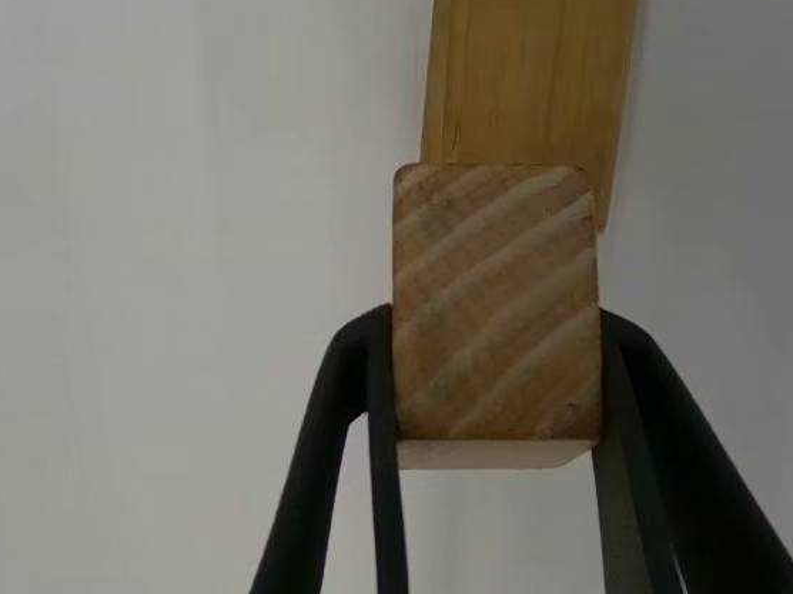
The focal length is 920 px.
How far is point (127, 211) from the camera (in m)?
0.212
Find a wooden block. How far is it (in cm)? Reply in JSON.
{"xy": [498, 309], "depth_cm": 11.2}
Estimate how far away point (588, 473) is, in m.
0.232
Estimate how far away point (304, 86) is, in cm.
19.6
